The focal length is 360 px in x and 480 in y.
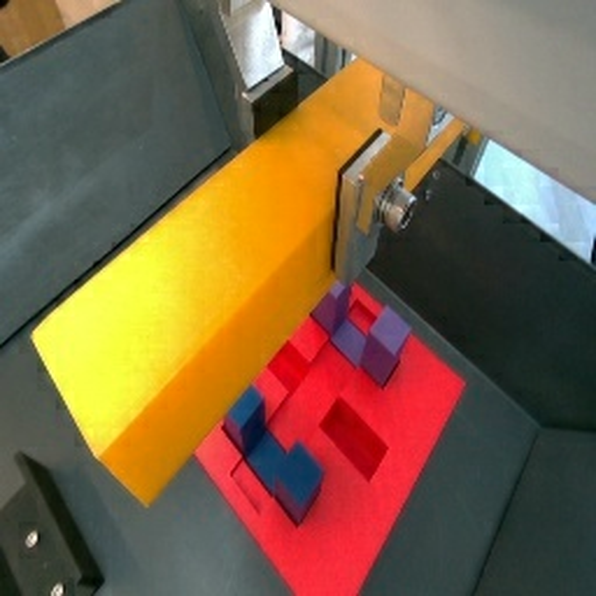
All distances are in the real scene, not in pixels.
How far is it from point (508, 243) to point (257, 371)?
334 millimetres

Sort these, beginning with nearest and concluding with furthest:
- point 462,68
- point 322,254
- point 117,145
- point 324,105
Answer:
point 462,68 < point 322,254 < point 324,105 < point 117,145

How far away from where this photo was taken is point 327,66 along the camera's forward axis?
0.54 meters

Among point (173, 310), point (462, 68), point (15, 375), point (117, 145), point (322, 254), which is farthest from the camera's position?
point (117, 145)

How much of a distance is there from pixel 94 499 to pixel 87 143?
345 mm

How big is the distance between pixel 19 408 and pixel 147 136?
31.9 cm

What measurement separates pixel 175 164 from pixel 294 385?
329mm

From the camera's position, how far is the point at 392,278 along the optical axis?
1.608 feet

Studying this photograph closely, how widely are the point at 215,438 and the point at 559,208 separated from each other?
48.7 centimetres

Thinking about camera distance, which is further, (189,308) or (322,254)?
(322,254)

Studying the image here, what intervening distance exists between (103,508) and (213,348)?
0.36 m

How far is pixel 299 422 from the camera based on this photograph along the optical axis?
0.38 metres

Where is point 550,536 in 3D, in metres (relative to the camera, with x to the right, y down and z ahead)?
(0.243, 0.168, 0.338)

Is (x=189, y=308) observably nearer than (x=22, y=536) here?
Yes

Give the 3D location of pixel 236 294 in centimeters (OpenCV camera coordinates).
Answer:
(-1.7, -0.1, 10.9)

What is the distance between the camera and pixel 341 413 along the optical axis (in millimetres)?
398

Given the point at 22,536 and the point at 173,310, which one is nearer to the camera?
the point at 173,310

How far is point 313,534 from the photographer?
0.32m

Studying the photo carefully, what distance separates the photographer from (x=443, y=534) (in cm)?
37.5

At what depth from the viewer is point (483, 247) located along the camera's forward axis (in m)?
0.39

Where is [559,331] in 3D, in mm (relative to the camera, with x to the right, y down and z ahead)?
(271, 26, 363)

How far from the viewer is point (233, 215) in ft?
0.41

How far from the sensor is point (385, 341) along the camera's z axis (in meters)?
0.34
